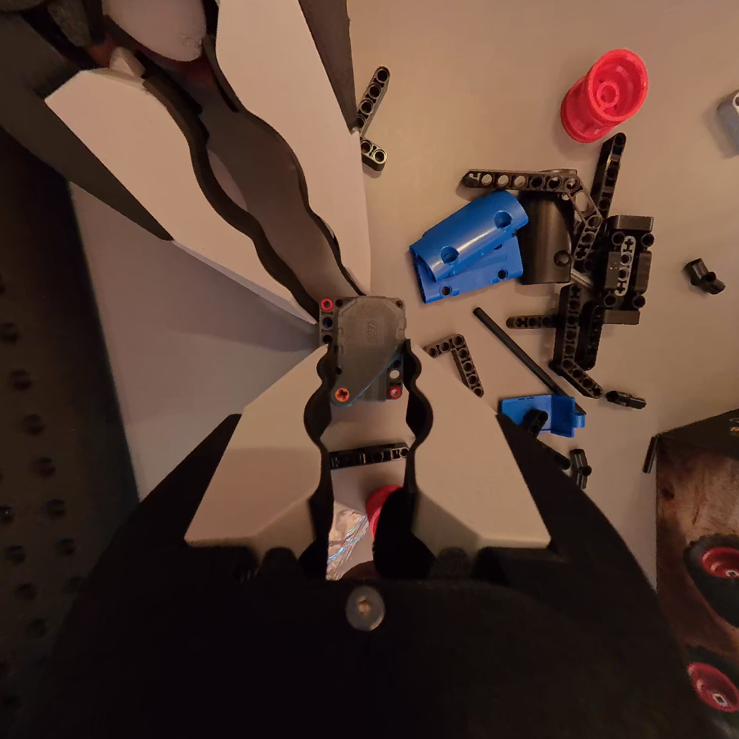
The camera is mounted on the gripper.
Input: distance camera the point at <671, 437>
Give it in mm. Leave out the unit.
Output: 203
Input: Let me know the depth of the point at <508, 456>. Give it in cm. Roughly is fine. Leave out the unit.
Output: 8
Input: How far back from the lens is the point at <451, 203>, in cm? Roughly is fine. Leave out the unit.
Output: 18
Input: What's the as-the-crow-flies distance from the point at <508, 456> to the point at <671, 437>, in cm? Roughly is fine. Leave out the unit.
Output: 20
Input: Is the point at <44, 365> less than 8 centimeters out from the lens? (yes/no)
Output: no
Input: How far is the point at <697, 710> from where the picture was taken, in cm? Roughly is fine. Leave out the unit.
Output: 4
